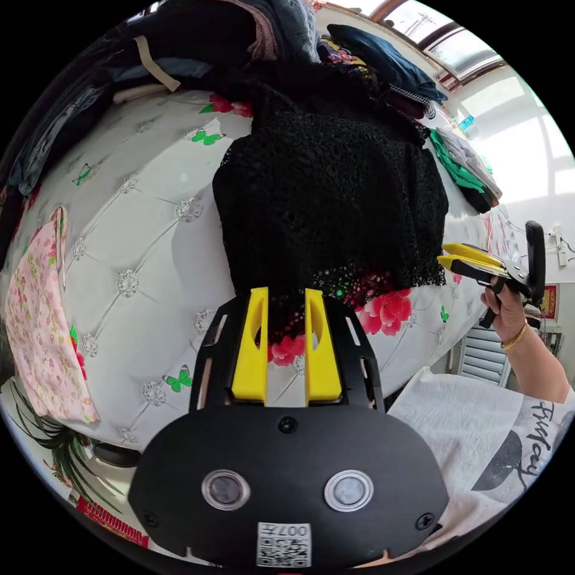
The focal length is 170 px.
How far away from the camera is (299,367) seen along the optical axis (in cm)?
22.7

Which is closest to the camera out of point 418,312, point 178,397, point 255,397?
point 255,397

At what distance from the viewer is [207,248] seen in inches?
8.38

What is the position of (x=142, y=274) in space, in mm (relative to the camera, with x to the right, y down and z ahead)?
(-198, -19, 189)

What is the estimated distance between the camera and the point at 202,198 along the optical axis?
8.41 inches

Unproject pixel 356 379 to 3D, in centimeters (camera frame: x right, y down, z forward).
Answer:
(2.9, 3.9, 6.5)

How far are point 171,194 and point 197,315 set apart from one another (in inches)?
7.13

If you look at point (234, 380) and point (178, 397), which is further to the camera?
point (178, 397)

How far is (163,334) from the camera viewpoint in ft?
0.626

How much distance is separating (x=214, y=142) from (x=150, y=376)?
1.228 ft

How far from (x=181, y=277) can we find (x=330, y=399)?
21.8 centimetres

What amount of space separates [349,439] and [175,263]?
0.245 m

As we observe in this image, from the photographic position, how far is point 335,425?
0.146ft

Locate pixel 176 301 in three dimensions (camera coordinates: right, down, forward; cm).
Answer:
(-14.3, 1.7, 19.9)

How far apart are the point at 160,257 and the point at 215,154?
0.183 meters

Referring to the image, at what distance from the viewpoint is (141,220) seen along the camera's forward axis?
7.50 inches

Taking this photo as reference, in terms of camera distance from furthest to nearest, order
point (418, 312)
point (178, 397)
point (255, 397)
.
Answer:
1. point (418, 312)
2. point (178, 397)
3. point (255, 397)

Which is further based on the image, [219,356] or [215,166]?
[215,166]

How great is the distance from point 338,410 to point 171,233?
25.9cm

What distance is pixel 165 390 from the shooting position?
181 millimetres

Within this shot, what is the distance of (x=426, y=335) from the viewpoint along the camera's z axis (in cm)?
29.7

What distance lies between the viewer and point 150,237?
19.4 cm

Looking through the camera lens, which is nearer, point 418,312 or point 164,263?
point 164,263
